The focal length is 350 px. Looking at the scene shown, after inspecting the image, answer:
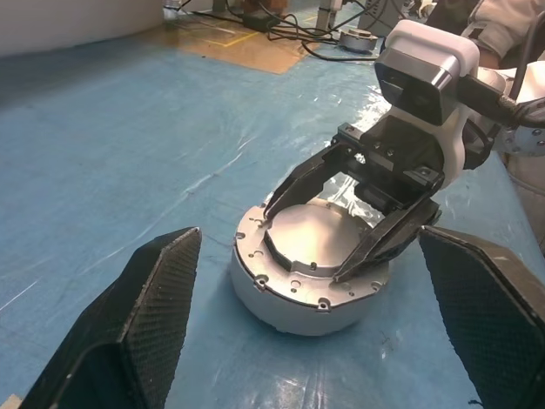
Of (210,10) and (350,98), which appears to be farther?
(210,10)

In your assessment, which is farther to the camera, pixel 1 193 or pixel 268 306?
pixel 1 193

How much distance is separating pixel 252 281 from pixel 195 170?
16.7 cm

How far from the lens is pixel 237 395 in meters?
0.164

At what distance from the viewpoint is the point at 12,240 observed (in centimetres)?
22.7

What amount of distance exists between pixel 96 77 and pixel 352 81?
419 millimetres

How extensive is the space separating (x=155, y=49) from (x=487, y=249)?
2.221ft

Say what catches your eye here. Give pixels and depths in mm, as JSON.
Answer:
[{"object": "housing", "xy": [294, 302], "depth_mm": 178}]

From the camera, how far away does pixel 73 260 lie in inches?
8.64

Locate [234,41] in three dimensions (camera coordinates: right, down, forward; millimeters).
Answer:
(-81, -351, 736)

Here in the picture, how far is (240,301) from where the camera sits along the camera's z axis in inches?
8.23

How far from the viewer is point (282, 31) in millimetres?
853

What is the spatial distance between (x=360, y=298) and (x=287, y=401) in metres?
0.064

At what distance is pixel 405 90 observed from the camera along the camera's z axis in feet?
0.600

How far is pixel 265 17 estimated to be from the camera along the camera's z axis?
823 mm

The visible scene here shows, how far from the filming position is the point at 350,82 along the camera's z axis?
612mm

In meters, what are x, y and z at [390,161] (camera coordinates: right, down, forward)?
(0.071, -0.026, 0.205)

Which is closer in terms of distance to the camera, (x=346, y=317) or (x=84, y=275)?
(x=346, y=317)
